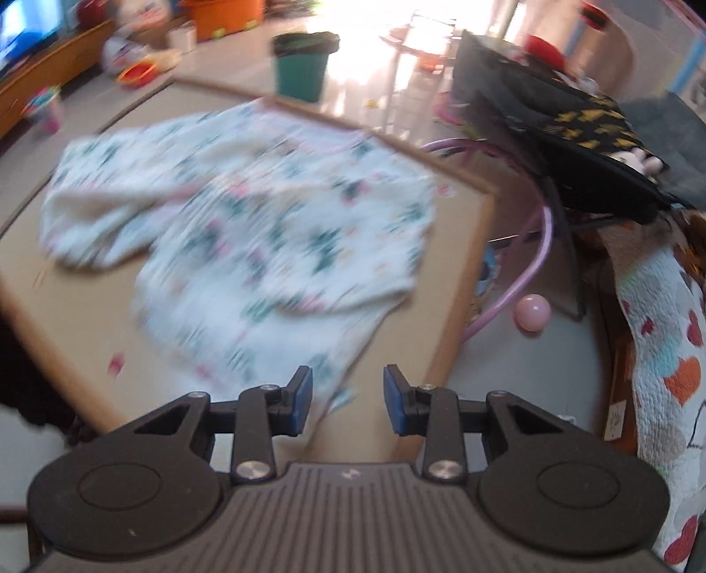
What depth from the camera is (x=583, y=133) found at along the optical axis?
64.2cm

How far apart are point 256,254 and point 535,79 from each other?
37.97 inches

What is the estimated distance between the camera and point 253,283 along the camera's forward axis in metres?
0.23

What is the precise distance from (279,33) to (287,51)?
112.3cm

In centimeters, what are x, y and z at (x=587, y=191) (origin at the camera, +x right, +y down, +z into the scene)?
(47.8, -20.8, 50.4)

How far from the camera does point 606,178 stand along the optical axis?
45.2cm

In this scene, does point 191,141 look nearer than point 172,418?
No

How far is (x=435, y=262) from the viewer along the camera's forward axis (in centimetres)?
27.9

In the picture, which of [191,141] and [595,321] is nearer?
[191,141]

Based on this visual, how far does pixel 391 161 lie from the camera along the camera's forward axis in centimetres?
32.8

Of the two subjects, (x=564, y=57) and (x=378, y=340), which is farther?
(x=564, y=57)

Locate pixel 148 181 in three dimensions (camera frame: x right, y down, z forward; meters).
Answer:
(-0.199, -0.113, 0.267)

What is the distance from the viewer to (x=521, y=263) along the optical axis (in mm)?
782

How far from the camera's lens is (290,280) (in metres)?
0.23

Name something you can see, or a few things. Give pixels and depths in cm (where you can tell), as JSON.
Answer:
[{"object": "pink ball", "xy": [534, 313], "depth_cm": 76.0}, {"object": "table", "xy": [66, 344]}, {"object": "garment", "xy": [247, 229], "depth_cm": 24.9}]

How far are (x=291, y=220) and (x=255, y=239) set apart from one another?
0.03 meters

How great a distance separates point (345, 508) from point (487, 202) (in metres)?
0.35

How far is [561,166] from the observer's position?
47.3 centimetres
